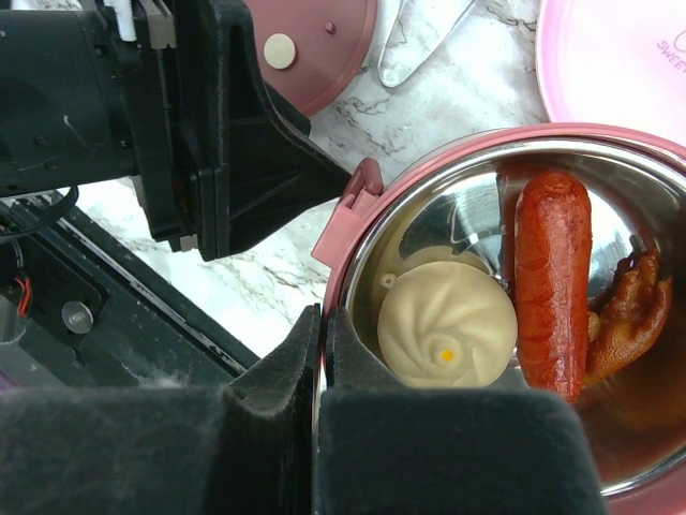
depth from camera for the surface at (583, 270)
0.155m
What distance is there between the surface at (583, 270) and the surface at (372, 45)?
0.193m
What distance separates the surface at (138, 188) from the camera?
0.157m
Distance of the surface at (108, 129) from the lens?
0.134m
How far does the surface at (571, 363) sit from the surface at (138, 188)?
0.179m
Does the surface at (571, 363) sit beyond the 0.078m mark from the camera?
yep
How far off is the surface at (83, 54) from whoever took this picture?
0.126m
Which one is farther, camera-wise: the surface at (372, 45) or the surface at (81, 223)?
the surface at (81, 223)
